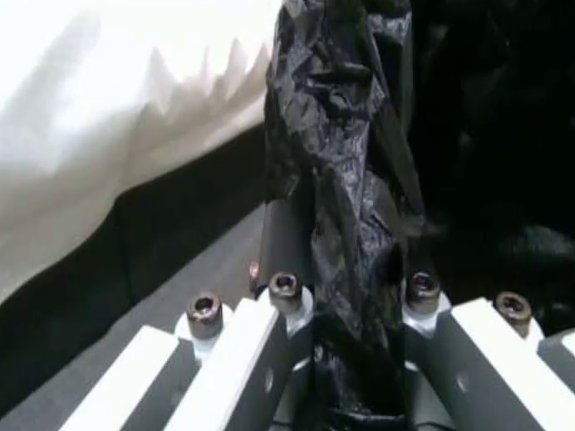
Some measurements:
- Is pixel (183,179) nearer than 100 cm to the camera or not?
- Yes
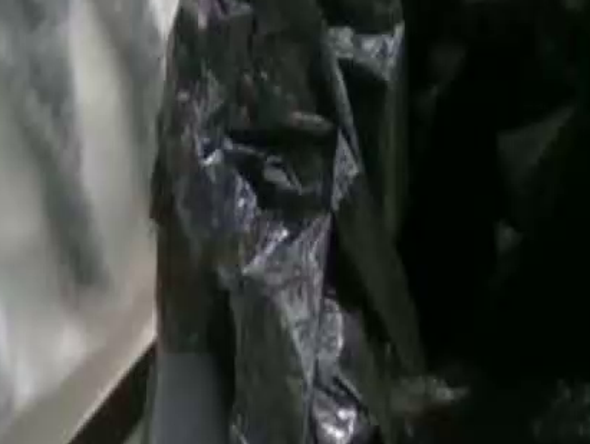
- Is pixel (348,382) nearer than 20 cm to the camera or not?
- Yes
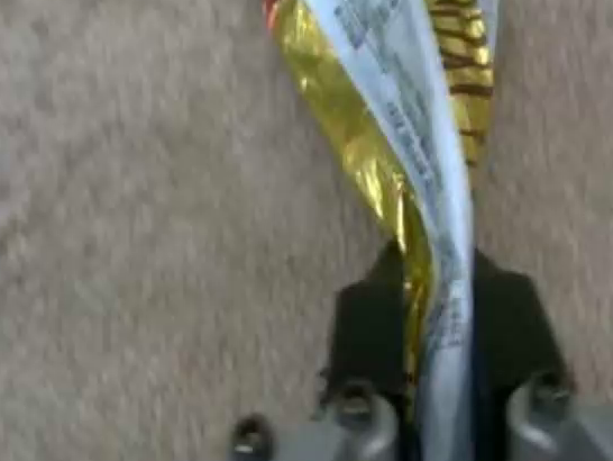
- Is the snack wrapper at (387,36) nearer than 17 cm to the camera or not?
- Yes
